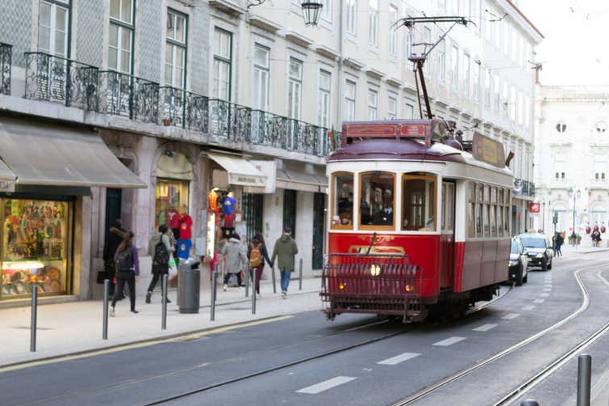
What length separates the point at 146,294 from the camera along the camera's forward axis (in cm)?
2228

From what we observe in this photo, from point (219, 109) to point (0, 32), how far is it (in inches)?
338

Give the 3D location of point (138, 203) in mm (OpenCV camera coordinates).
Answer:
(-3878, 10, 24156)

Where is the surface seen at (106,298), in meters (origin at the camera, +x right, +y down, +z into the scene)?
(-2.74, 1.31, 14.25)

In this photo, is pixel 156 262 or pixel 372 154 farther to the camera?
pixel 156 262

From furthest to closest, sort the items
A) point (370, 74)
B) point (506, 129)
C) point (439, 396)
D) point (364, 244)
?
point (506, 129) → point (370, 74) → point (364, 244) → point (439, 396)

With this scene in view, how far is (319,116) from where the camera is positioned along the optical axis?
35.2 metres

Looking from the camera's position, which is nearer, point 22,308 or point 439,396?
point 439,396

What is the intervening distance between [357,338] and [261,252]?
375 inches

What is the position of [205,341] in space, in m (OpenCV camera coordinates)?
(-1.46, 2.04, 15.15)

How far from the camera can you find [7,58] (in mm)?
19528

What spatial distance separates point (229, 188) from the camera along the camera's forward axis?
93.7ft

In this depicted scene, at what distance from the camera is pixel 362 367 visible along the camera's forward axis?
12.4 meters

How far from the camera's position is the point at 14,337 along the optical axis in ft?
49.2

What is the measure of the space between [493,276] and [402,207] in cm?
476

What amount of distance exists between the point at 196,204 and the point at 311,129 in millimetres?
7773

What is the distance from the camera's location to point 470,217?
18.2m

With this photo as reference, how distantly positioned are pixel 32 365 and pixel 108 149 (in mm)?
10573

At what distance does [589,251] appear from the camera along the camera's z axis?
79157 millimetres

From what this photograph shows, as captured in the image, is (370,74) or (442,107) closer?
(370,74)

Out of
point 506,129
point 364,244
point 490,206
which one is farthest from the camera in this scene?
point 506,129

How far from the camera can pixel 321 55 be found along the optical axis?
34789mm

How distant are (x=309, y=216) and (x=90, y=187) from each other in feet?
46.5
